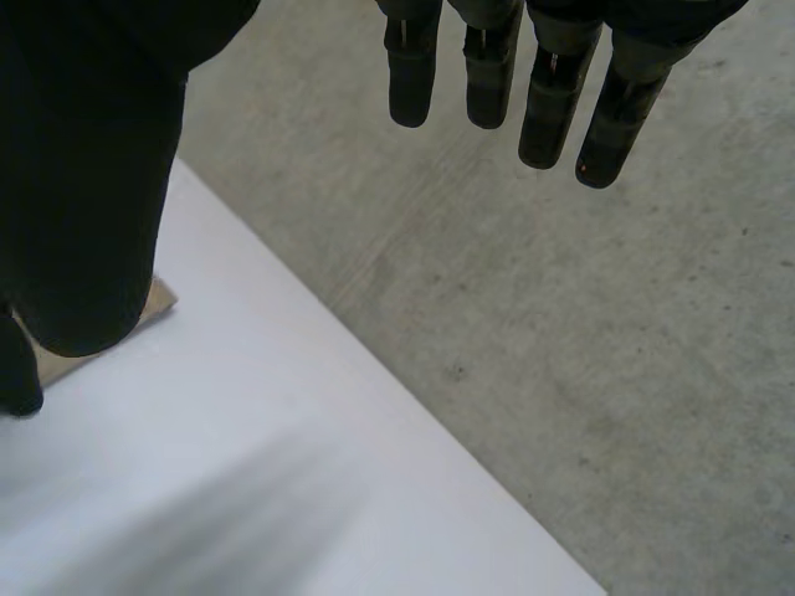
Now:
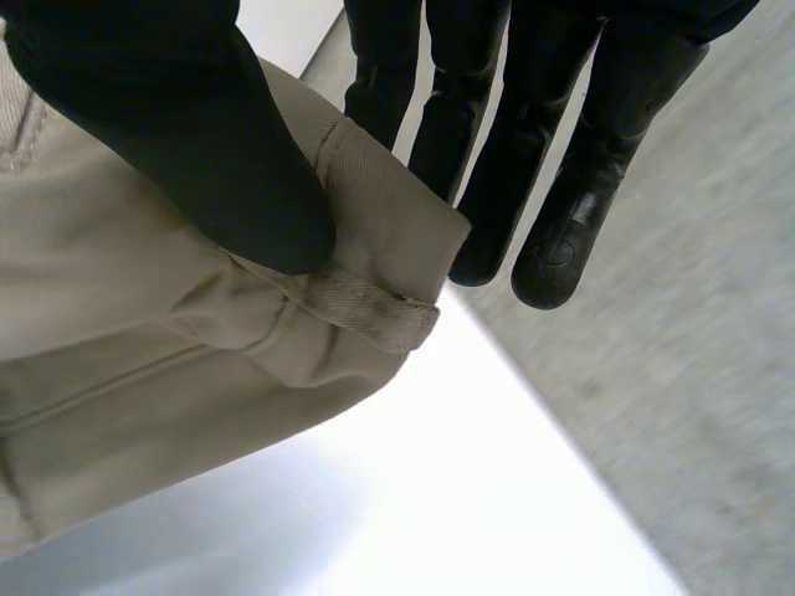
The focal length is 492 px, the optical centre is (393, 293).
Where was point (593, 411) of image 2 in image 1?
[461, 393]
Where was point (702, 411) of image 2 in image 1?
[554, 376]
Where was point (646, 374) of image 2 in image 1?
[503, 349]
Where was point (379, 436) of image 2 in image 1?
[239, 446]
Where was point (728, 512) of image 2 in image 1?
[586, 464]
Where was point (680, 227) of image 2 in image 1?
[515, 208]
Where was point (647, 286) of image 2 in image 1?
[494, 266]
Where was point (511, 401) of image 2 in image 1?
[381, 395]
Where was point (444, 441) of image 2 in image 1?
[313, 442]
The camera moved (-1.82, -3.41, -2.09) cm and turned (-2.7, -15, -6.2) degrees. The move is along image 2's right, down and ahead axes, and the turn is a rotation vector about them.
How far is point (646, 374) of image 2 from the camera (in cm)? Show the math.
In image 1: (503, 349)
Lens distortion: small
Without the rotation = (503, 349) rotated by (2.7, 15, 6.2) degrees = (643, 350)
Parallax in y = 350 - 374 = -24 px
Pixels from centre = 350 - 293 = 57 px
Depth = (focal length * move down - pixels from centre * move ahead) / parallax = (492 * (-3.41) - 57 * (-2.09)) / (-24) = (-1677.72 - (-119.13)) / (-24) = -1558.59 / (-24) = 64.9 cm
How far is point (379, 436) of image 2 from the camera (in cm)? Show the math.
In image 1: (239, 446)
Lens distortion: small
Without the rotation = (239, 446) rotated by (2.7, 15, 6.2) degrees = (360, 405)
Parallax in y = 405 - 436 = -31 px
Pixels from centre = 405 - 293 = 112 px
Depth = (focal length * move down - pixels from centre * move ahead) / parallax = (492 * (-3.41) - 112 * (-2.09)) / (-31) = (-1677.72 - (-234.08)) / (-31) = -1443.64 / (-31) = 46.6 cm
